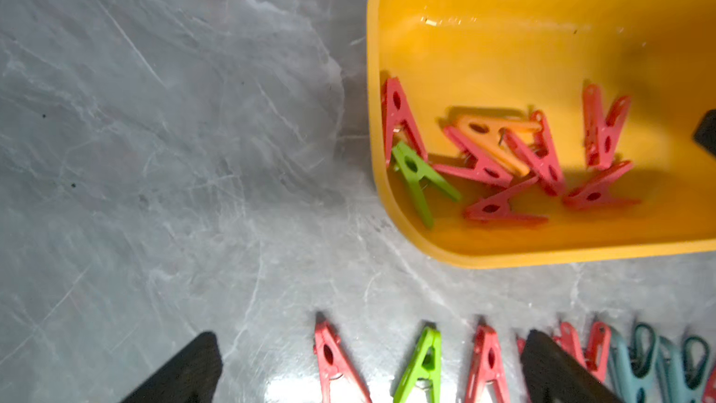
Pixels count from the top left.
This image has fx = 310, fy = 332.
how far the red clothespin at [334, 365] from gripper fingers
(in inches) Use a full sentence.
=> The distance from the fingertips to the red clothespin at [334, 365] is 4.6 inches.
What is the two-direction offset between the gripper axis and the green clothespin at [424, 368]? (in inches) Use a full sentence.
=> It's 1.2 inches right and 4.2 inches down in the gripper's frame.
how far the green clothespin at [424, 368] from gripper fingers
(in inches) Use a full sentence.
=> The distance from the fingertips to the green clothespin at [424, 368] is 5.0 inches.
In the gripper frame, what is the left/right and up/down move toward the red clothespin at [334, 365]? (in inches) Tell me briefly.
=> Move the gripper 1.0 inches left and 3.8 inches down.
